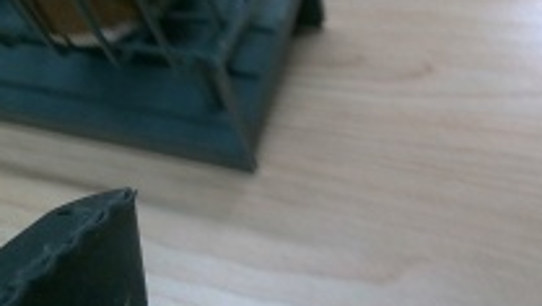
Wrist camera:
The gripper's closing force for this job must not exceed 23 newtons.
Q: depth check: the basket located at column 73, row 84 beyond the spot at pixel column 53, row 263?
A: Yes.
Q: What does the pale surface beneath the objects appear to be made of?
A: The surface appears to be made of wood or a wood-effect material.
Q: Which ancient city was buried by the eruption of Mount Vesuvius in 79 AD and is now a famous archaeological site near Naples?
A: The city was Pompeii.
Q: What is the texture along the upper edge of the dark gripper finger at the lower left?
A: The edge appears rough and uneven.
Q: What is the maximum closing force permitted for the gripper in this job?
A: 23 newtons.
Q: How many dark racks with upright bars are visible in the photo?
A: One rack.
